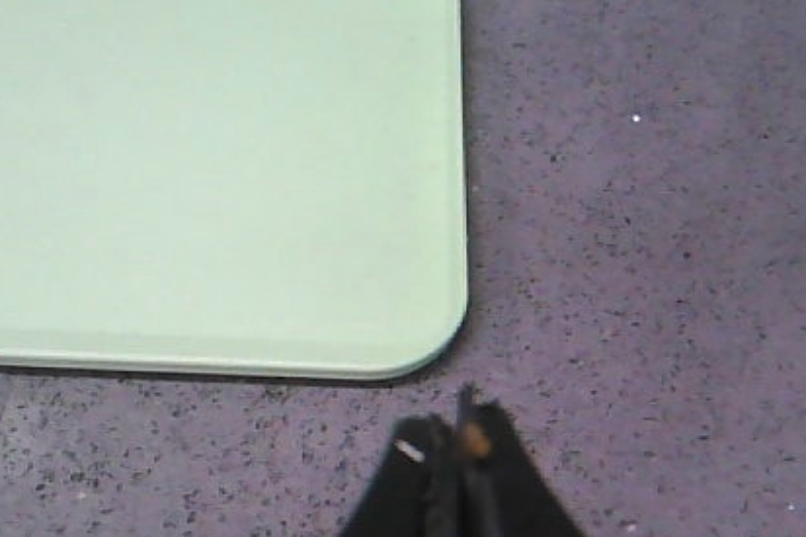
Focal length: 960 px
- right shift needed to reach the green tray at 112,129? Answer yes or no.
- No.
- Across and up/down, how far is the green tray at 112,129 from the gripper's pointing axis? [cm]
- Left: 13.5 centimeters and down: 2.9 centimeters.
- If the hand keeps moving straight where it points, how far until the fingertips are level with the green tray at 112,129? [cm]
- About 27.8 centimeters.
